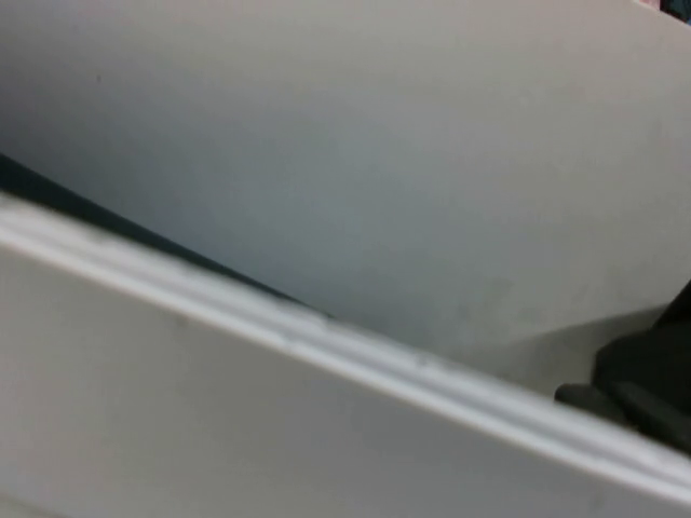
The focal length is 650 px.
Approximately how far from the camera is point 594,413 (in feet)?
0.328

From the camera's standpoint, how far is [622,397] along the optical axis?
0.107m

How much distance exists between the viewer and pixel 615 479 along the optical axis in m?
0.081

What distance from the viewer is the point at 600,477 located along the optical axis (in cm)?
8.1
